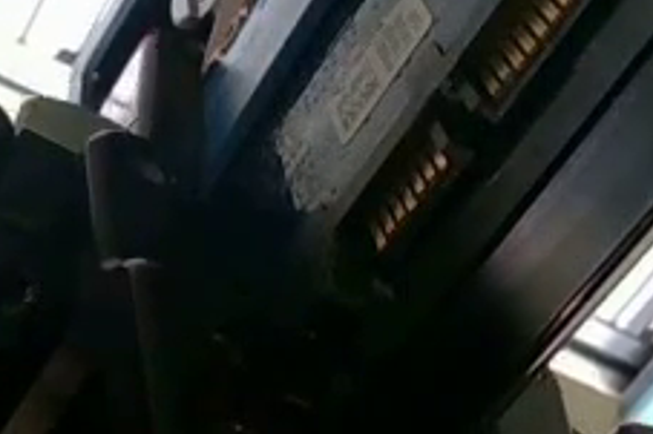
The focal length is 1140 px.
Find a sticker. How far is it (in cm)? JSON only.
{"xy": [404, 30], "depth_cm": 11.2}
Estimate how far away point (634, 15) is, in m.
0.092
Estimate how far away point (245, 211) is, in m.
0.127
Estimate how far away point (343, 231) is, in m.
0.110
